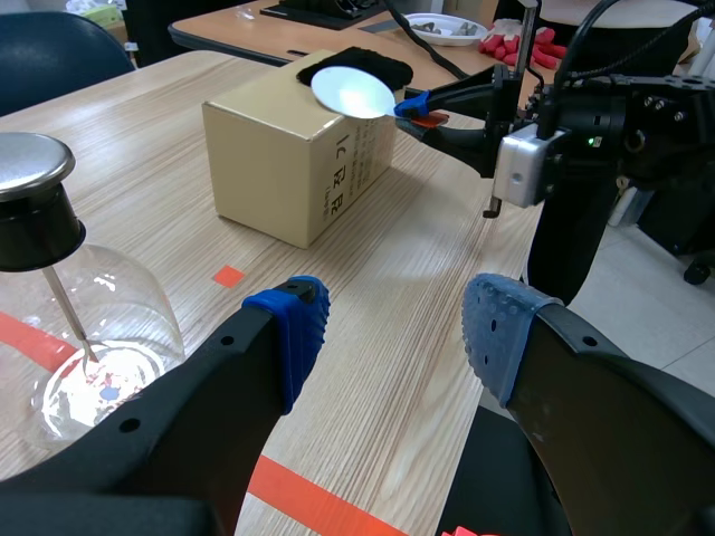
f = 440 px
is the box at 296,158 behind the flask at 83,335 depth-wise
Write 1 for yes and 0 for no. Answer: 1
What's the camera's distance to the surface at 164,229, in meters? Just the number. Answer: 0.367
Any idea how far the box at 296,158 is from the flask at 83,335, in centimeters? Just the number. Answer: 17.8
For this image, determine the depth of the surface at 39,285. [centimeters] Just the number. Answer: 17.8
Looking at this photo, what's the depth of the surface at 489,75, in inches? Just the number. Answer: 12.7
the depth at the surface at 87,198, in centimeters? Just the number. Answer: 39.2
